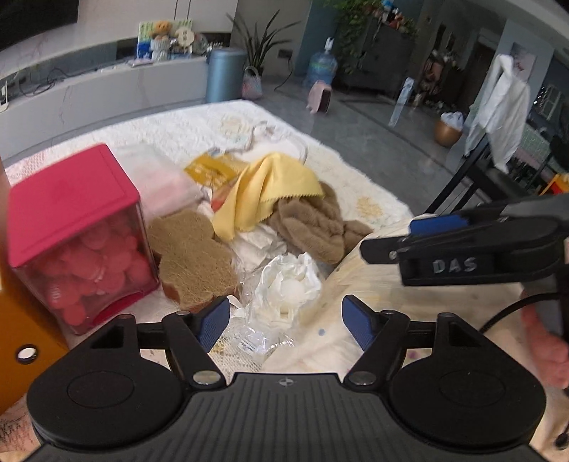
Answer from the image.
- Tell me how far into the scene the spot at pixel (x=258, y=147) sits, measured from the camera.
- 38.1 cm
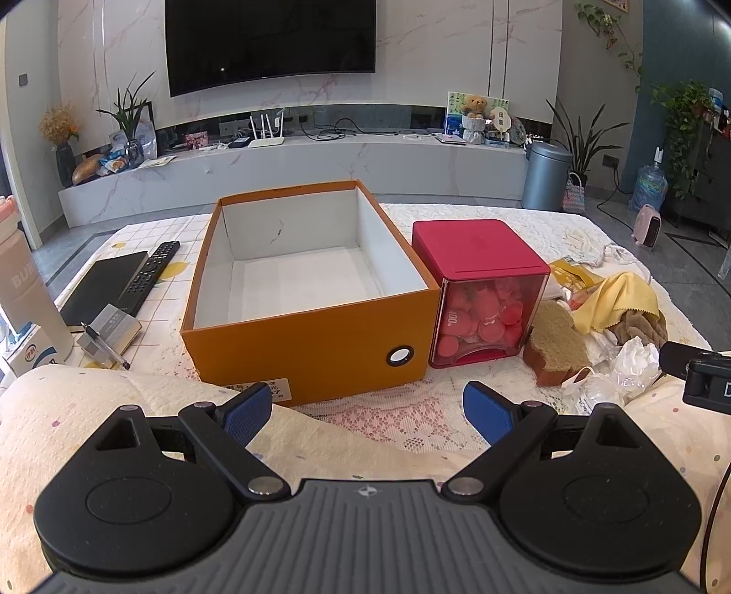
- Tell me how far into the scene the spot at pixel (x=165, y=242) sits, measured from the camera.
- 55.6 cm
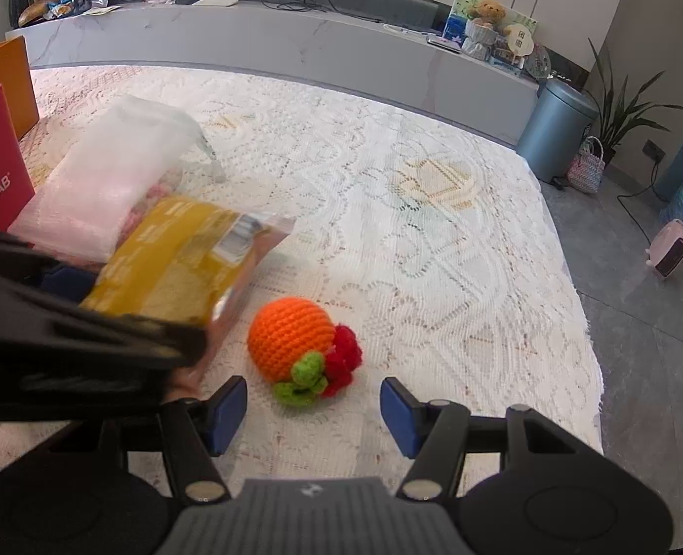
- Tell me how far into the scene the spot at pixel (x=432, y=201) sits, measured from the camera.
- 30.4 cm
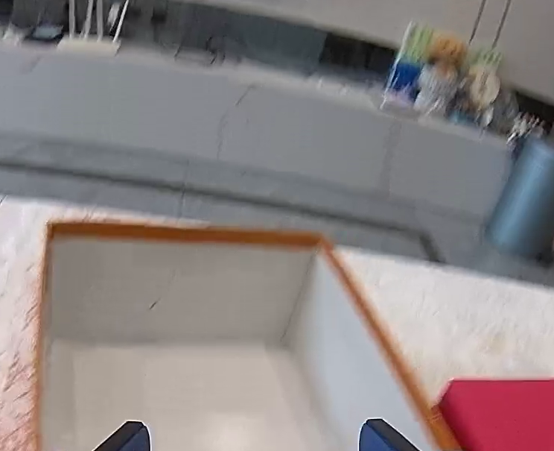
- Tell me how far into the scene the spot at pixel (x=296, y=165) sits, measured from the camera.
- 181.6 cm
